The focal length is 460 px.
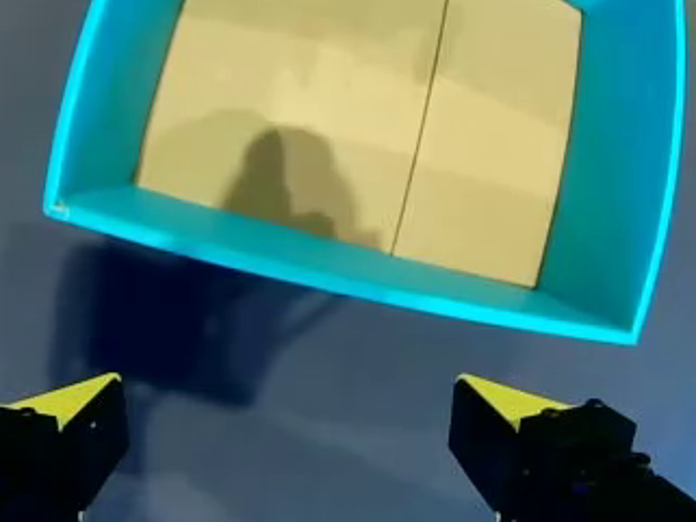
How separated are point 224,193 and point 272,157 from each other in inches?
1.83

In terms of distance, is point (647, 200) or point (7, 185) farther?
point (7, 185)

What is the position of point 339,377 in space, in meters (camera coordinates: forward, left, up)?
(0.386, 0.006, -0.101)

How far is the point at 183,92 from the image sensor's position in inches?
12.51

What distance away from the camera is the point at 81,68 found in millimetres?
181

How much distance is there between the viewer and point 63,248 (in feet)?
1.07

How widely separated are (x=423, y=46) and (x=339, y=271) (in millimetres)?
222

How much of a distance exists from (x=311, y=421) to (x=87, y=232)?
249 millimetres

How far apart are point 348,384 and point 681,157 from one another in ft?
1.48

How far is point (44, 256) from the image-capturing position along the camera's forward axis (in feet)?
1.06

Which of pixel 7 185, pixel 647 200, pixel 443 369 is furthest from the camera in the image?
pixel 443 369

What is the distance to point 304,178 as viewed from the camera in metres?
0.35

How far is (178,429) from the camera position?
14.60 inches

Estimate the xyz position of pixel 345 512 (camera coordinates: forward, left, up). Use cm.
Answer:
(41.7, -0.5, -25.6)

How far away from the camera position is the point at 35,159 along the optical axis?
306 mm

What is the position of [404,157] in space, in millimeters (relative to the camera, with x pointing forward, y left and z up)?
(359, -46, 82)

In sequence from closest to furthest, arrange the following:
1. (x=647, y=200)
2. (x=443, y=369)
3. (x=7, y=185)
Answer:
(x=647, y=200)
(x=7, y=185)
(x=443, y=369)

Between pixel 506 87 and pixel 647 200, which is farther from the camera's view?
pixel 506 87

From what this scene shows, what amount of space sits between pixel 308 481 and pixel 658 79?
45.3cm

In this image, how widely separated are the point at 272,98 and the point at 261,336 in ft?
0.63

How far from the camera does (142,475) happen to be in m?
0.37

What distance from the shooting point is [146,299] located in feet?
1.13
